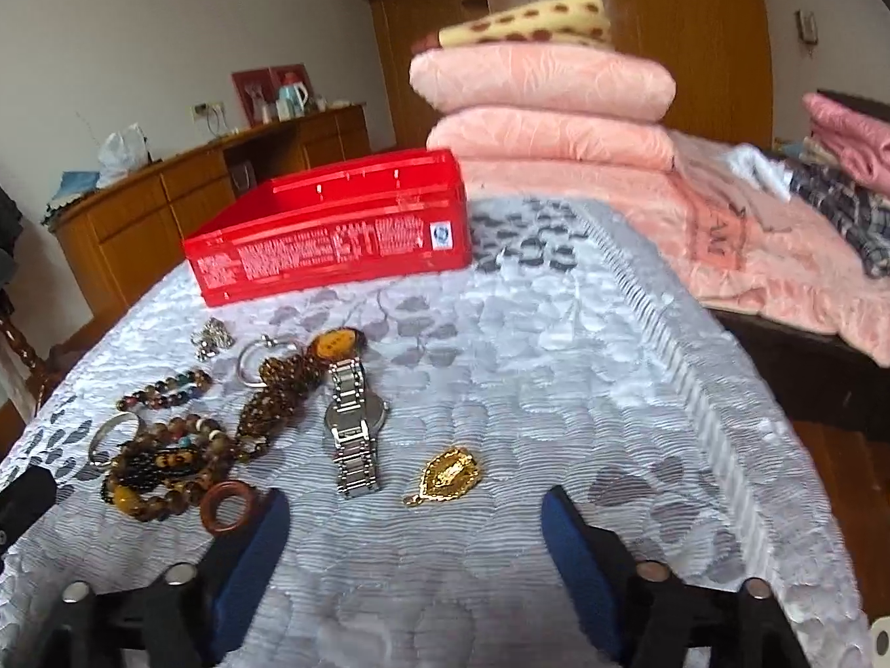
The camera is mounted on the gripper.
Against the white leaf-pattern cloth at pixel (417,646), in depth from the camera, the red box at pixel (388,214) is farther.
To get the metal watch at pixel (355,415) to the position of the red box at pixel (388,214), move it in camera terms 0.9cm right, 14.1cm up and 8.7cm forward.
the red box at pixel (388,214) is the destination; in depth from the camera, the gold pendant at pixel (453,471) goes farther
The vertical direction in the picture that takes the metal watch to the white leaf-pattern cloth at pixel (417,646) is down.
